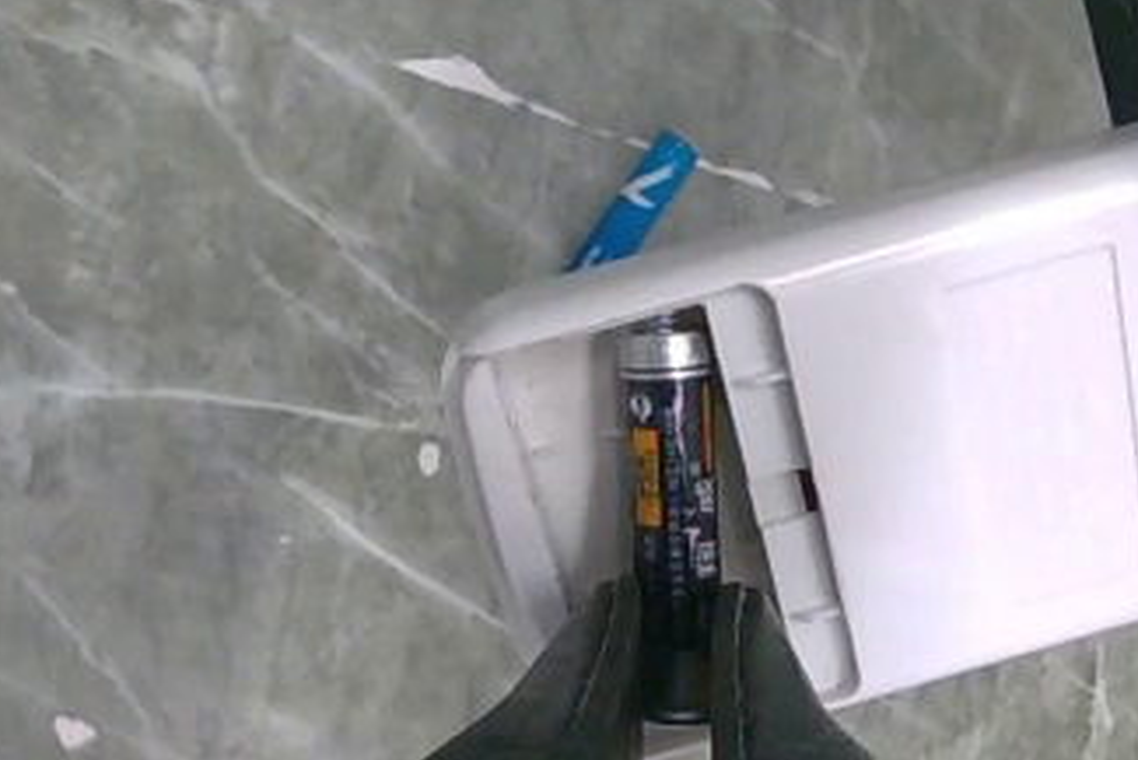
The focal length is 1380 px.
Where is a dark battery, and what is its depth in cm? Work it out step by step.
Pixel: (667, 365)
Edge pixels: (661, 324), (686, 722)
Size in pixels = √((686 − 661)² + (722 − 324)²) = 399 px
Actual size ≈ 4.3 cm
Depth = focal length × actual size / size in pixels = 1380 × 4.3 / 399 = 14.9 cm
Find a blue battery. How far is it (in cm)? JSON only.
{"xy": [674, 159], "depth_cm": 30.2}
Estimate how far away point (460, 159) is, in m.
0.298
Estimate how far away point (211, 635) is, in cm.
32.4
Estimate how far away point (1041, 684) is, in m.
0.399
